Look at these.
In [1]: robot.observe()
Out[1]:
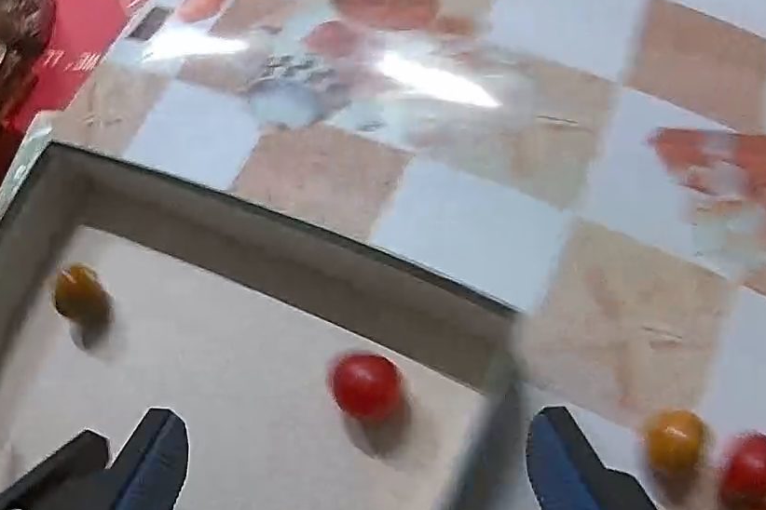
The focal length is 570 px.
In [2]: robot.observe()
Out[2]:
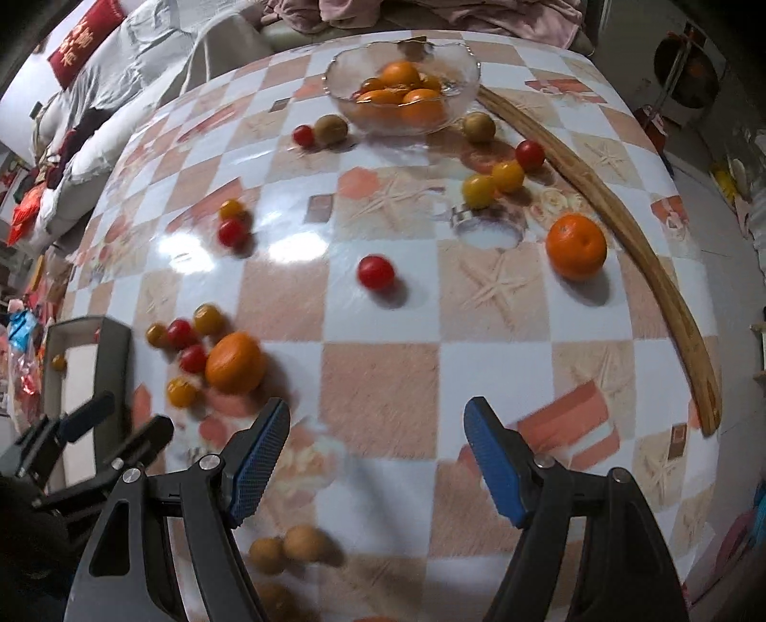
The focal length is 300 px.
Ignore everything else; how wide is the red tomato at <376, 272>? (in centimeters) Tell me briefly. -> roughly 2 cm
